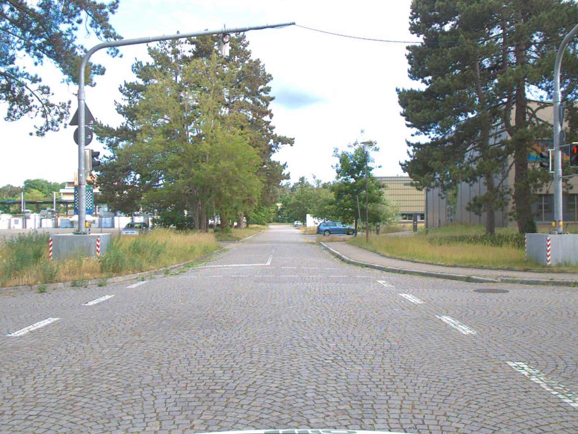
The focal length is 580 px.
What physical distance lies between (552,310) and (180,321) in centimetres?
605

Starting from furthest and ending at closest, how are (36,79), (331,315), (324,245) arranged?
(324,245)
(36,79)
(331,315)

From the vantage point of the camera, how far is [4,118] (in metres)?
24.0

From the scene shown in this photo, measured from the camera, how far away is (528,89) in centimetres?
2864

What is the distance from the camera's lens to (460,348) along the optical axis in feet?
22.3

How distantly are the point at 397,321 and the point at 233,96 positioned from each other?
5230 centimetres

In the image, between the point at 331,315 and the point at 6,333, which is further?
the point at 331,315

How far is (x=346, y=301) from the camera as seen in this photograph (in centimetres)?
1085

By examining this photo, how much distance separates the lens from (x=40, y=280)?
13627mm

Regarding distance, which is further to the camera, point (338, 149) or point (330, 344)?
point (338, 149)

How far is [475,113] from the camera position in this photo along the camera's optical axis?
3505 cm

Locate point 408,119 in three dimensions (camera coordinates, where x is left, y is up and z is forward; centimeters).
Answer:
(-709, 550, 3479)

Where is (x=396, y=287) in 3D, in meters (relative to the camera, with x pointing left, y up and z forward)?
(-2.41, -1.51, 13.16)

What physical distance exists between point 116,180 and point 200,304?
1707 inches

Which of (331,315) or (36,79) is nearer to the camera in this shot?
(331,315)

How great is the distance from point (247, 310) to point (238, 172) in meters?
34.5

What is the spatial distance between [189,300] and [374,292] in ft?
12.6

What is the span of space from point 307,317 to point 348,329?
1.25 metres

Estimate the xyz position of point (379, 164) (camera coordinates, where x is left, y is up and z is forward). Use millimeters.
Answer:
(-6657, 3684, 43159)

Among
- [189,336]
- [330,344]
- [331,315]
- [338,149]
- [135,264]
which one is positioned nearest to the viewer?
[330,344]

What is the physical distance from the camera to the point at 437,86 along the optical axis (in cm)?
3062

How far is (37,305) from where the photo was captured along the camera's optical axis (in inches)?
424

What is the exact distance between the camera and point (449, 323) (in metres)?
8.35
